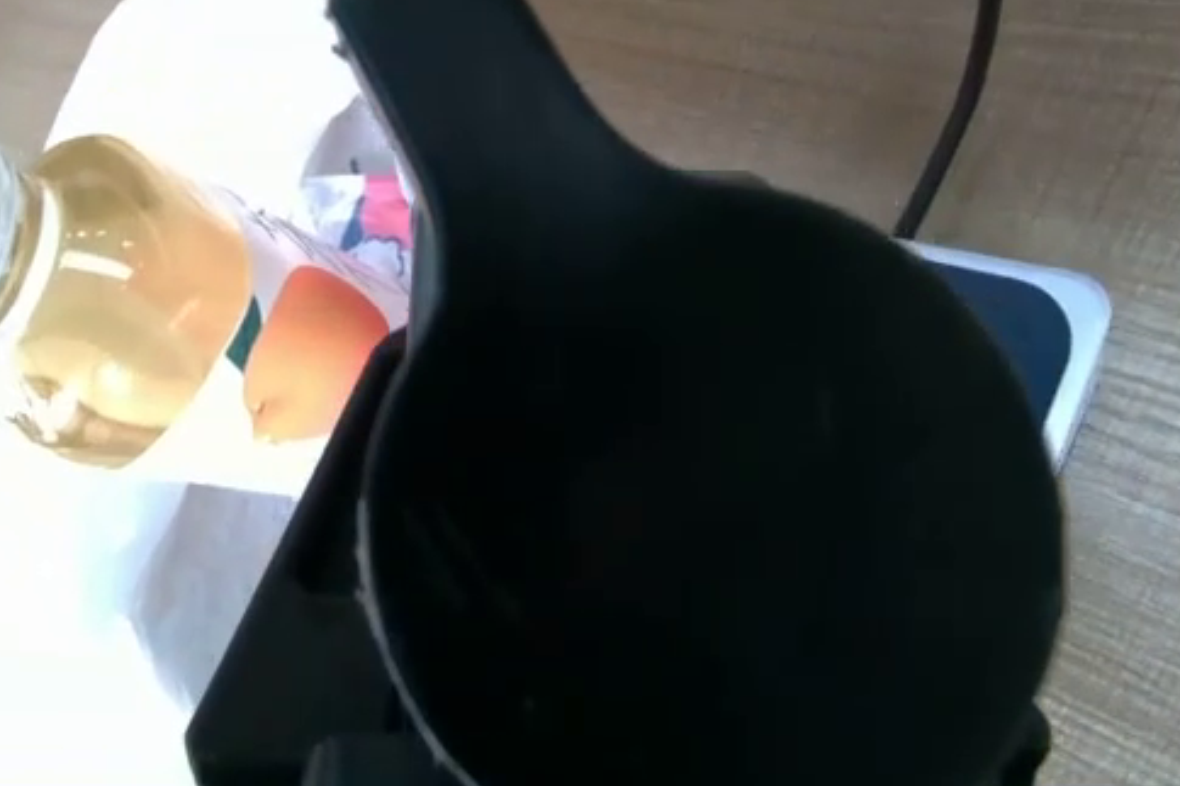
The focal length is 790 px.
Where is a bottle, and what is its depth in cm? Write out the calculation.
Pixel: (164, 329)
Opposite edges: (7, 421), (142, 154)
Size in pixels = sqrt((142 - 7)^2 + (421 - 154)^2) = 299 px
Actual size: about 5.5 cm
Distance = focal length * actual size / size in pixels = 790 * 5.5 / 299 = 14.5 cm
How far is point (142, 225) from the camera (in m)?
0.141
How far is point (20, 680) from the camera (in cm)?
29.7
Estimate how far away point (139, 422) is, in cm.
15.1
